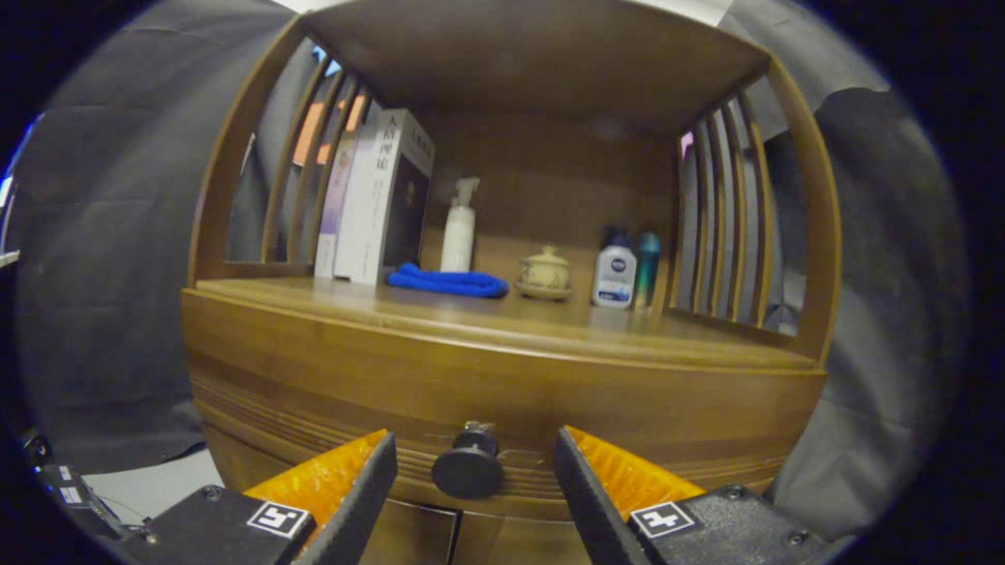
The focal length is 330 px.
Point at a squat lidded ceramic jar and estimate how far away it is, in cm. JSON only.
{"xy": [545, 268], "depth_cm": 44.6}
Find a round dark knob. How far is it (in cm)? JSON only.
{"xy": [467, 469], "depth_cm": 14.8}
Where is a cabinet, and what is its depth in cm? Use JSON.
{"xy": [254, 444], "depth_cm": 20.9}
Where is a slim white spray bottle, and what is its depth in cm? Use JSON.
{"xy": [459, 228], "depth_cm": 48.1}
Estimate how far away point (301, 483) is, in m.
0.09
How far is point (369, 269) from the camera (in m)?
0.38
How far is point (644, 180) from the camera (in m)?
0.48
